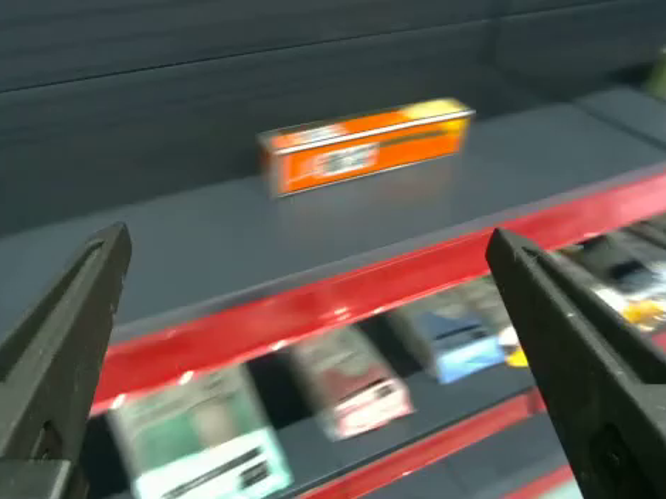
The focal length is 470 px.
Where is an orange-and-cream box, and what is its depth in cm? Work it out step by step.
Position in the image: (323, 153)
Edge pixels: (363, 115), (375, 172)
Size in pixels = √((375 - 363)² + (172 - 115)²) = 58 px
True size ≈ 5.2 cm
Depth = focal length · true size / size in pixels = 470 · 5.2 / 58 = 42.1 cm
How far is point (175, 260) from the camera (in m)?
0.36
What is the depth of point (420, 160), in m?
0.45
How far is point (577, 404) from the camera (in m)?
0.10
